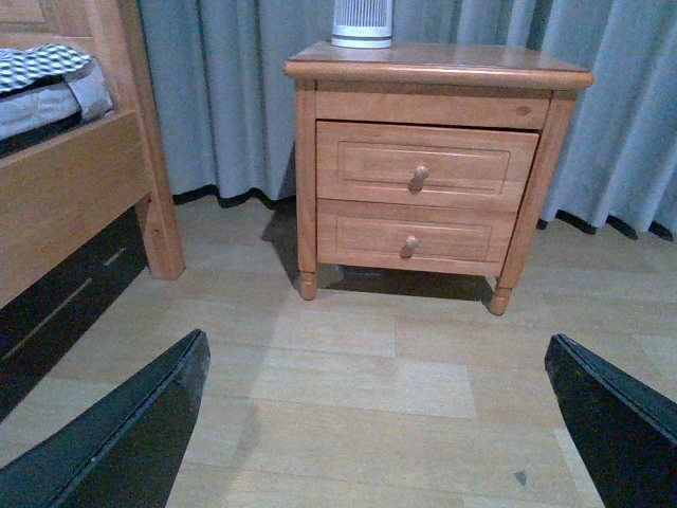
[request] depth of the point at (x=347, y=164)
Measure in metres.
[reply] About 0.734 m
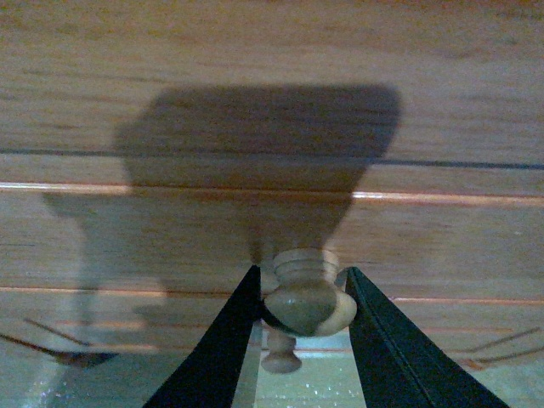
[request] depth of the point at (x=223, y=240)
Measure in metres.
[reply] About 0.083 m
